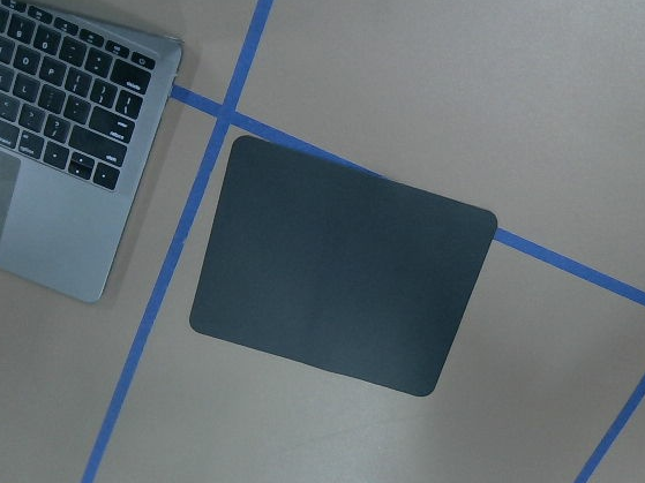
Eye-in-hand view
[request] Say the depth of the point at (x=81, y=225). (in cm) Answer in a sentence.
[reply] The depth of the point at (x=81, y=225) is 41.6 cm.
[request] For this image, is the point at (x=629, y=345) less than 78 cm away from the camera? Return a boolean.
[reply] True
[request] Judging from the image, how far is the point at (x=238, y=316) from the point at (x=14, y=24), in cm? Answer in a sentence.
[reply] distance from the point at (x=238, y=316) to the point at (x=14, y=24) is roughly 26.5 cm
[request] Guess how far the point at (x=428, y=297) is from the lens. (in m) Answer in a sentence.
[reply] The point at (x=428, y=297) appears at a camera distance of 0.421 m.
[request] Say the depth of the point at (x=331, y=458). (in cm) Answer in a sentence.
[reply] The distance between the lens and the point at (x=331, y=458) is 46.1 cm.
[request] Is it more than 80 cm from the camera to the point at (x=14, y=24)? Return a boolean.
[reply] False
